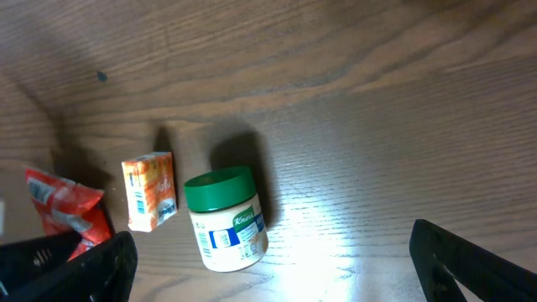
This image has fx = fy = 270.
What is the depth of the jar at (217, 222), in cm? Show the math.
Real size ≈ 6.1 cm
Opposite edges: (193, 229), (260, 211)
Apparent size = √((260 − 193)² + (229 − 211)²) = 69 px
Depth = focal length × real size / apparent size = 270 × 6.1 / 69 = 23.9 cm
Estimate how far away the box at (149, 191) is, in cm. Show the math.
Real size ≈ 4.8 cm
Opposite edges: (127, 194), (173, 189)
Apparent size = √((173 − 127)² + (194 − 189)²) = 46 px
Depth = focal length × real size / apparent size = 270 × 4.8 / 46 = 28.2 cm
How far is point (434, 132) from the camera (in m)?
0.231
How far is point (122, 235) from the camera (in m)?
0.090
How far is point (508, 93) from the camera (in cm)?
21.1
